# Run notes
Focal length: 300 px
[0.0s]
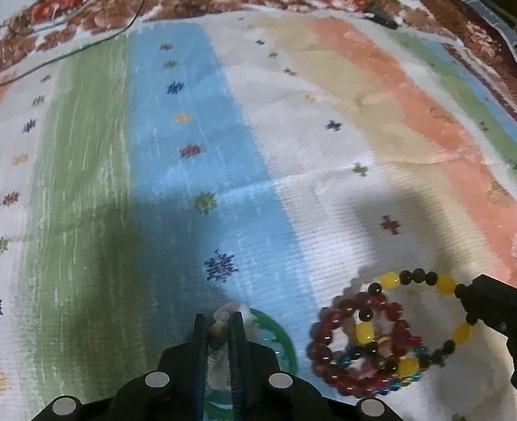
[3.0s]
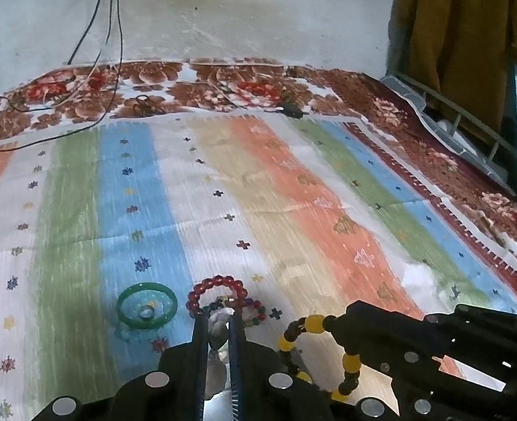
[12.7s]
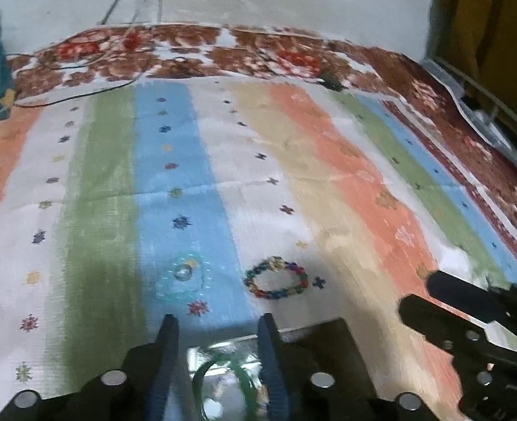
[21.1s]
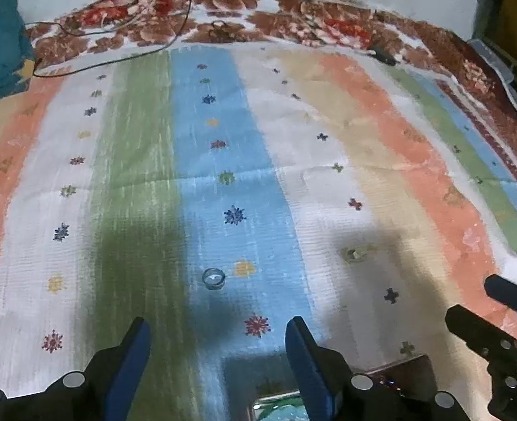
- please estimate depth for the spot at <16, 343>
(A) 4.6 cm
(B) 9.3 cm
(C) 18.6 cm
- C
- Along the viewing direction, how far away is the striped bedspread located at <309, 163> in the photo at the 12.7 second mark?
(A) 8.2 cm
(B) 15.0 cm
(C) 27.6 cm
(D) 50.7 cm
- D
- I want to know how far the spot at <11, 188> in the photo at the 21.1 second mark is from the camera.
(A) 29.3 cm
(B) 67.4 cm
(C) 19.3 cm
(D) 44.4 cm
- A
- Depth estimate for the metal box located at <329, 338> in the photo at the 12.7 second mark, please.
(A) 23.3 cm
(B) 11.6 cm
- A
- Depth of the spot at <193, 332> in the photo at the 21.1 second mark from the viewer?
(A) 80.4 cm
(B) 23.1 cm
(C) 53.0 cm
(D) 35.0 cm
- B
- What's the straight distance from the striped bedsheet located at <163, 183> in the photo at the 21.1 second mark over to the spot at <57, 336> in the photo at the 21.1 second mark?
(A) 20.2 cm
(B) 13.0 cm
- A
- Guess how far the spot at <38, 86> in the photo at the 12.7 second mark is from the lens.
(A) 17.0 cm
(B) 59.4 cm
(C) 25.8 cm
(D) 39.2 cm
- B
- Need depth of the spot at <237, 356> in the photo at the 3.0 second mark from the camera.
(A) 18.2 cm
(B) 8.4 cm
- B
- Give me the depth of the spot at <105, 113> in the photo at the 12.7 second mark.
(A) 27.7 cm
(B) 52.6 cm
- B
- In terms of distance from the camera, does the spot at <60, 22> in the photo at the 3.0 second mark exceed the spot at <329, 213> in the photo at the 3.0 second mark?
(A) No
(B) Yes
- B
